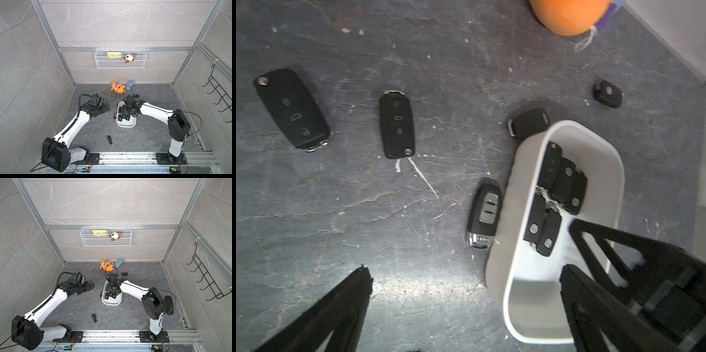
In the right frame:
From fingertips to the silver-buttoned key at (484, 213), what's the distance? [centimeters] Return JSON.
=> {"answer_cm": 15.9}
